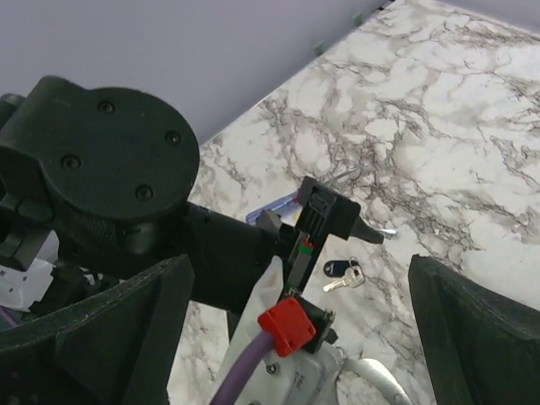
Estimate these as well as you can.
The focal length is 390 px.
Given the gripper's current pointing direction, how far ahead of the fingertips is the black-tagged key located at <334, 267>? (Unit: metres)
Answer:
~0.190 metres
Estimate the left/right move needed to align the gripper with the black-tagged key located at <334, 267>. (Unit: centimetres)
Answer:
3.3 centimetres right
